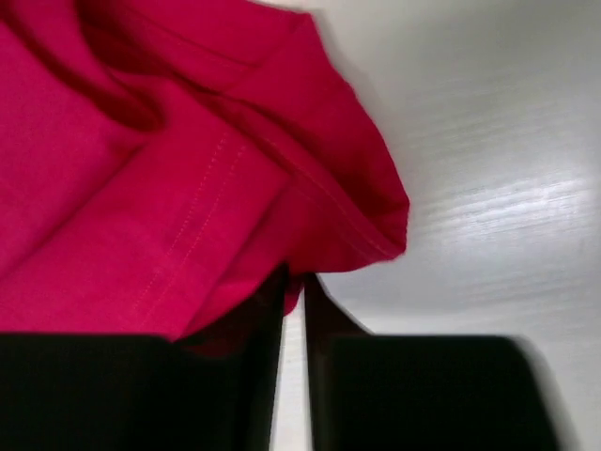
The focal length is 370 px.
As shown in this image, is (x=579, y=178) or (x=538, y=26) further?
(x=579, y=178)

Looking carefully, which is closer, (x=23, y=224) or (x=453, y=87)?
(x=453, y=87)

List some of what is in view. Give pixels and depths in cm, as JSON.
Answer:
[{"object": "red t-shirt", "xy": [142, 169], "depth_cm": 13.1}]

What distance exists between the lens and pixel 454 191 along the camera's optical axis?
0.129 m

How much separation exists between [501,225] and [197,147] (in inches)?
4.42

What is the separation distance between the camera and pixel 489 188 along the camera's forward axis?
0.419 feet

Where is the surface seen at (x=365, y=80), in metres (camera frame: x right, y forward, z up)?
(0.018, 0.114, 0.044)

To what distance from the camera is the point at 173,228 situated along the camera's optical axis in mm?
139

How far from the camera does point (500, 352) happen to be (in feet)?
0.109

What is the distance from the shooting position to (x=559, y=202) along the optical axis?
129 millimetres

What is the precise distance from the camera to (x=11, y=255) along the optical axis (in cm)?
14.6

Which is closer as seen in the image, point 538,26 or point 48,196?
point 538,26

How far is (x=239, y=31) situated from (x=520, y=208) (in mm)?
111

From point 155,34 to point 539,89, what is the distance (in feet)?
0.388

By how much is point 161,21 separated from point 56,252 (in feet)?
0.331

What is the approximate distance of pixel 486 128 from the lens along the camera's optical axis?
11.8cm

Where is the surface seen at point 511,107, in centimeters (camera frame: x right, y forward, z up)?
(6.3, 11.4, 3.6)

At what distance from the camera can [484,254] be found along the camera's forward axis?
14.1 centimetres
